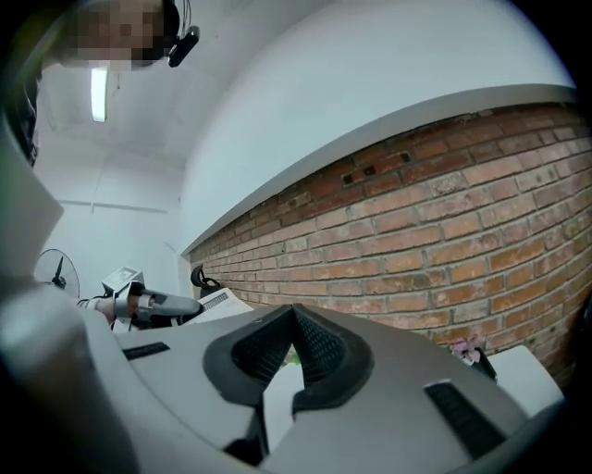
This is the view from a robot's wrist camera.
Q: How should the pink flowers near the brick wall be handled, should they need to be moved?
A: They should be held gently from below, without squeezing the petals.
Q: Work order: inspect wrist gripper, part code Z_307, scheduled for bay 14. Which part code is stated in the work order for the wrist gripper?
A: Part code Z_307
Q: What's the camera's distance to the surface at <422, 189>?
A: Roughly 31.1 centimetres from the viewpoint.
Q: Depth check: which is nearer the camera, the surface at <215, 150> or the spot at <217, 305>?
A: It's the spot at <217, 305>.
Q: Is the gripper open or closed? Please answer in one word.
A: Closed
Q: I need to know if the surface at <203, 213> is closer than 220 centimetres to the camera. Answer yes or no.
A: yes
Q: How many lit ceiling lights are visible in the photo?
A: There is one lit ceiling light visible.
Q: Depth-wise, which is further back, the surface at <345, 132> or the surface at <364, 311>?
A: The surface at <364, 311> is the farther one.
